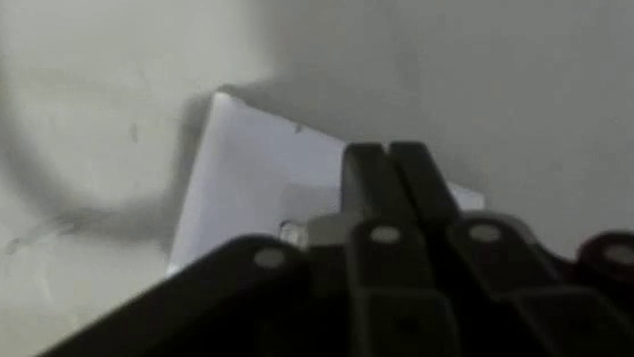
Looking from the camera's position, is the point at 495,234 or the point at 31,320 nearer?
the point at 495,234

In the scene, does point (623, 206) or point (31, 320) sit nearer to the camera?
point (31, 320)

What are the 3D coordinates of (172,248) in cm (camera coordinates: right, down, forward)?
(-3.4, 1.6, 19.3)

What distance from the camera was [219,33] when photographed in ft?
0.72

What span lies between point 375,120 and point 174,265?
7.4 cm

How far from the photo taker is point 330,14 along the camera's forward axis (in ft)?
0.78

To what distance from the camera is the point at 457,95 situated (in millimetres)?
251

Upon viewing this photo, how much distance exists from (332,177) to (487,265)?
0.318ft

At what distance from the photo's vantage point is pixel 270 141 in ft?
0.70

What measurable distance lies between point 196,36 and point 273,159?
3.8 cm

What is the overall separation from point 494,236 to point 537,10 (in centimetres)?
16.8

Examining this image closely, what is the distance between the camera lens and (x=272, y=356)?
0.407 ft

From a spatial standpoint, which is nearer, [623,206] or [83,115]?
[83,115]

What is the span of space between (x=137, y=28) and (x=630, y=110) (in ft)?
0.55

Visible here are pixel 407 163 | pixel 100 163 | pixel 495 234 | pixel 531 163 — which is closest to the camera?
pixel 495 234

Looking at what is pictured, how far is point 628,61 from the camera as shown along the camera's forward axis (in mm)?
293

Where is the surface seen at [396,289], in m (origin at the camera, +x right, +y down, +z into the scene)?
(0.010, 0.014, 0.110)

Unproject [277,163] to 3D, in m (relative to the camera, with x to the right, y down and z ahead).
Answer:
(-0.010, -0.004, 0.213)

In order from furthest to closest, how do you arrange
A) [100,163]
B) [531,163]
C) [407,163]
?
[531,163], [100,163], [407,163]

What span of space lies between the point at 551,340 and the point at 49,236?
0.388ft

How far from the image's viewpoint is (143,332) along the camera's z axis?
103 millimetres

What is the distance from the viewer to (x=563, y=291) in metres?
0.11

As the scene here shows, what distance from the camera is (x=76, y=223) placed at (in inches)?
7.27
